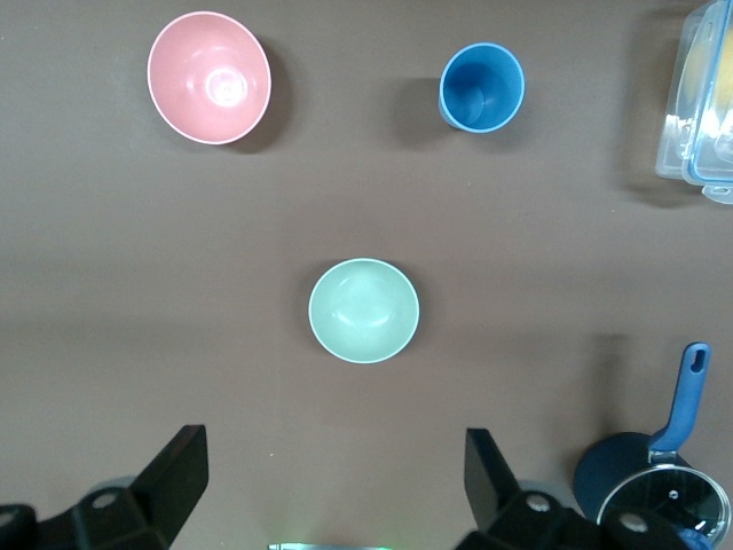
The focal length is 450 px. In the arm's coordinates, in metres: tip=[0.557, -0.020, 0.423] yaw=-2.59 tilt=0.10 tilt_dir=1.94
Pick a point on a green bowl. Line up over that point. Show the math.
Green bowl: pixel (364, 306)
Spot straight below the gripper: (363, 257)
Gap right in the picture ~ 0.001 m
Gap up in the picture ~ -0.069 m
Picture right, in the arm's axes = (cos(yaw), sin(yaw)) = (cos(-2.59), sin(-2.59)) = (-0.852, -0.524)
Picture up, in the arm's axes = (-sin(yaw), cos(yaw)) = (0.524, -0.852)
Move = gap right * picture right + gap up * picture up = 0.001 * (-0.852, -0.524) + (-0.069) * (0.524, -0.852) = (-0.037, 0.058) m
New position = tip + move = (0.557, -0.020) + (-0.037, 0.058) = (0.520, 0.038) m
Length of the move = sqrt((-0.037)**2 + 0.058**2) = 0.069 m
Lined up before moving (within 0.02 m)? 0.069 >= 0.02, so no
